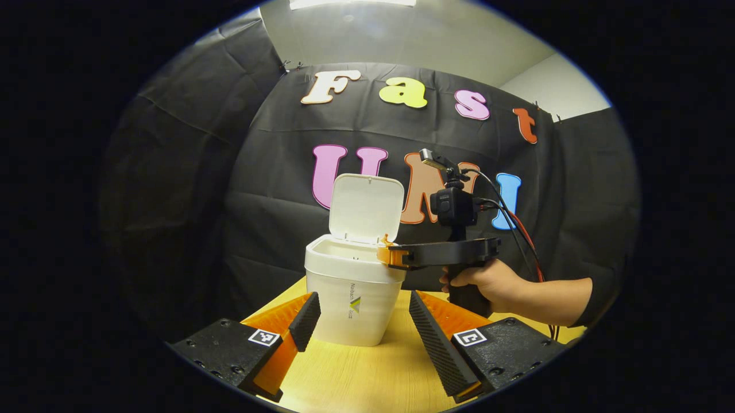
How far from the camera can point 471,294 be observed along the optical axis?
0.177 meters

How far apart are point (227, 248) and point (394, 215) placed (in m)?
0.862

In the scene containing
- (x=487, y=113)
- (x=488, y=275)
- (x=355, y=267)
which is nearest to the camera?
(x=488, y=275)

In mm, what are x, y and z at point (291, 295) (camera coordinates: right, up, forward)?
(-233, -302, 463)

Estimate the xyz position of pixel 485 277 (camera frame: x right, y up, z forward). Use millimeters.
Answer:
(136, -91, 162)

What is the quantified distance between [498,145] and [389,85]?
0.604 meters

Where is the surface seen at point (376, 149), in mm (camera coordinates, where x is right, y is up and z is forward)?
(37, 253, 659)

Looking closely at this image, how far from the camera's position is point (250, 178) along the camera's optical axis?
70.6 cm

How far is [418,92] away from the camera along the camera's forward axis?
0.667 m

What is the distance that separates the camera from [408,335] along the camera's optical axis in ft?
1.195

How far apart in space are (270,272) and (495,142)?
4.135 feet

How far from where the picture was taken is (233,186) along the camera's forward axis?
70.0 centimetres

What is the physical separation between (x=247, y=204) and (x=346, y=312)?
70.4 centimetres

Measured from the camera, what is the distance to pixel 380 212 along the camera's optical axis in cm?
46.1

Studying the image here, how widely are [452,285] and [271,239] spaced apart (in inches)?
29.61

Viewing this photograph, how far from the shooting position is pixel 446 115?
0.655 metres

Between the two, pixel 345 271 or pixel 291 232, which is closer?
pixel 345 271

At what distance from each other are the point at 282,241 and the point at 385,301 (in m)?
0.589

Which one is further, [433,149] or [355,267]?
[433,149]

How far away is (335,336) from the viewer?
0.299 m

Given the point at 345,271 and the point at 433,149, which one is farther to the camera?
the point at 433,149

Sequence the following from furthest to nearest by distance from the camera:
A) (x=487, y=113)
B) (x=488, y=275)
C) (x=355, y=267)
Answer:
(x=487, y=113)
(x=355, y=267)
(x=488, y=275)

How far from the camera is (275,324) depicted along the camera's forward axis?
0.081 m
